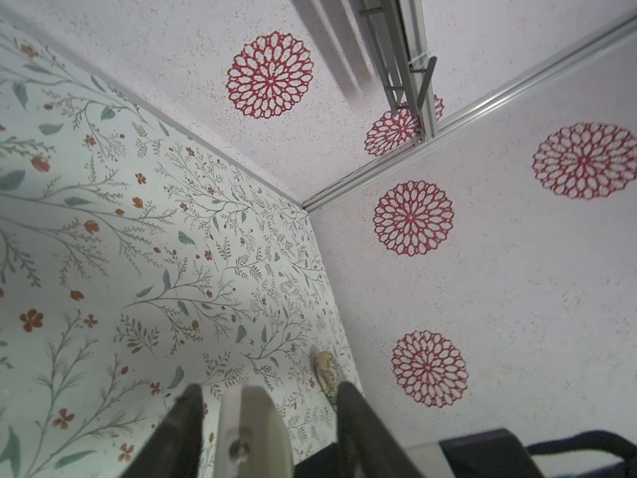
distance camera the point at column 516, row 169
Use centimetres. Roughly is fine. ~77 cm
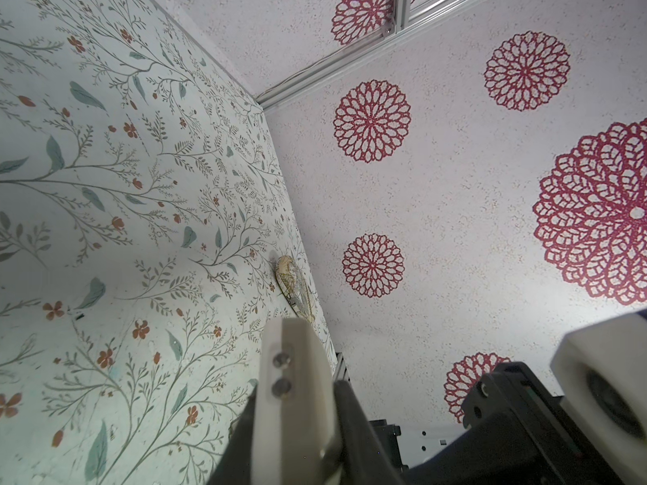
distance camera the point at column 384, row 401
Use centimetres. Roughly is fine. ~80 cm
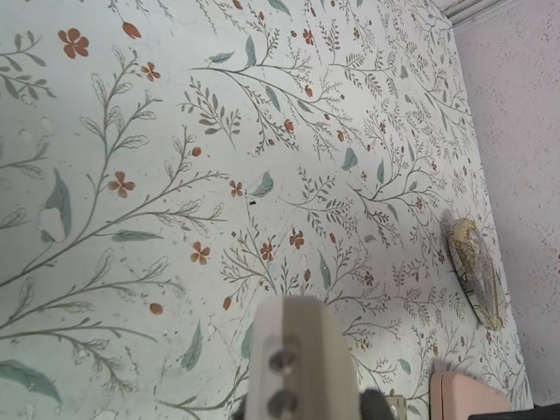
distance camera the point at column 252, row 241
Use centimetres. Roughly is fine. ~30 cm
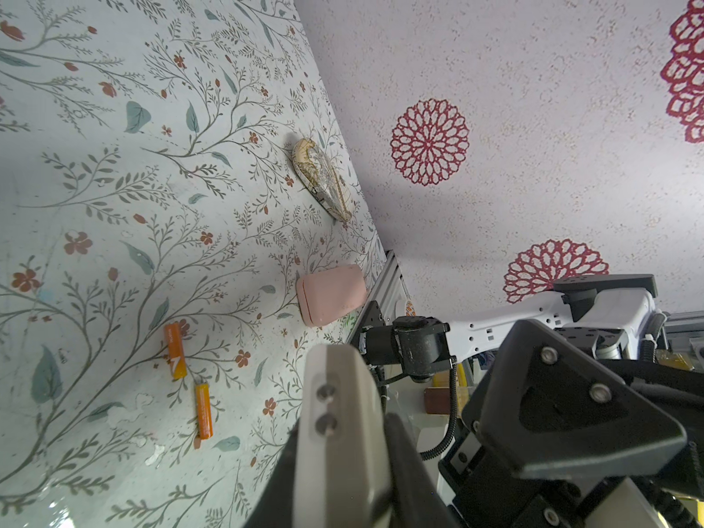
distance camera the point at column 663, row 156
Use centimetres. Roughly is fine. ~53 cm
